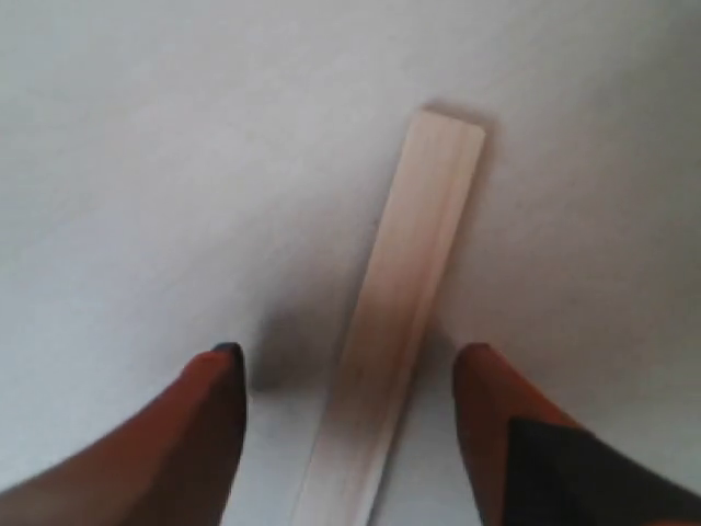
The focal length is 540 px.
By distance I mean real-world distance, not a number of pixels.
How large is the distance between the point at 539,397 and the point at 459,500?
2.11 inches

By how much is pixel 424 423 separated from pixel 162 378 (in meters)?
0.07

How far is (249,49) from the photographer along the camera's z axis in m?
0.13

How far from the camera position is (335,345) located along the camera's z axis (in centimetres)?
13.2

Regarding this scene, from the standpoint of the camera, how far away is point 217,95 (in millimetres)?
132

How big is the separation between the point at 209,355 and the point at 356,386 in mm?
38

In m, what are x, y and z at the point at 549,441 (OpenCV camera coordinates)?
(0.029, 0.030, 0.080)

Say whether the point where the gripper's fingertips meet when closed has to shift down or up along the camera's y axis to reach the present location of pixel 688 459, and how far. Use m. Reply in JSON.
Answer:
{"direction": "down", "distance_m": 0.022}

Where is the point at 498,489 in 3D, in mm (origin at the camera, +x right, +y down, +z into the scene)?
(26, 43, 93)

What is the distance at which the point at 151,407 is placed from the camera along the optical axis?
0.09m

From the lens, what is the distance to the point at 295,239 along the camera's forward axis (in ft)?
0.43

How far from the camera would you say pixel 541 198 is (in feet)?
0.43

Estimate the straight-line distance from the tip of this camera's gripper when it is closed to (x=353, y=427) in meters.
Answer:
0.01

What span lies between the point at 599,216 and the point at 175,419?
4.17 inches

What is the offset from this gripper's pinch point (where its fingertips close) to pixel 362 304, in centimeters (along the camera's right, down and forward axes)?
(0.2, -1.6, 0.9)

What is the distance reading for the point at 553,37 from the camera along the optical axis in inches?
5.23

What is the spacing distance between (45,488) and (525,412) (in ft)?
0.23

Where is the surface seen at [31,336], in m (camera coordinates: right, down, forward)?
(-0.077, 0.024, 0.132)

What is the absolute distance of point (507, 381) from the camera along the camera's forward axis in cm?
9.8

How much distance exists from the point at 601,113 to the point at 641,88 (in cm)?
1.1

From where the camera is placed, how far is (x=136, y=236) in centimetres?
13.2

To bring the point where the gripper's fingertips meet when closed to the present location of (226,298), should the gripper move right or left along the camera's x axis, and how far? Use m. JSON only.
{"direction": "left", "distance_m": 0.031}
